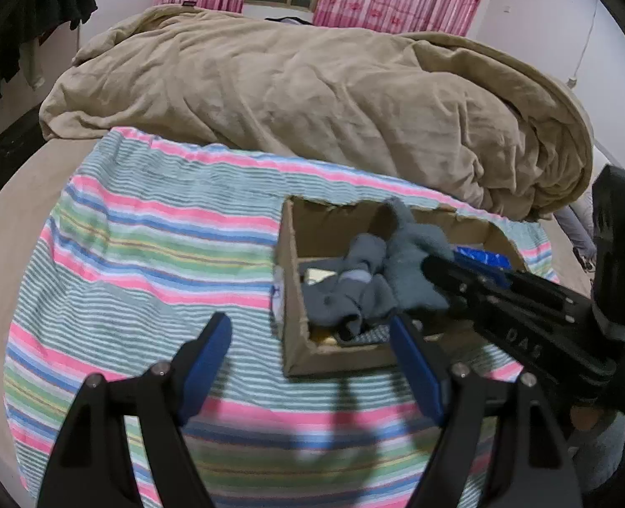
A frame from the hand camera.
The estimated distance from the rumpled tan duvet at [310, 107] to the darker grey sock at [344, 291] is 27cm.
The rumpled tan duvet at [310, 107] lies at roughly 30cm from the camera.
Point [217, 44] and the open cardboard box at [293, 283] sit about 44cm from each other.
Checking point [123, 209] against point [337, 436], the one with less depth is point [337, 436].
A string stretched from the striped blanket at [143, 274] to point [333, 299] would measure 17cm.
The image puts the darker grey sock at [344, 291] at a depth of 15cm.
Along the camera's viewing axis, point [122, 280] is 18cm out.
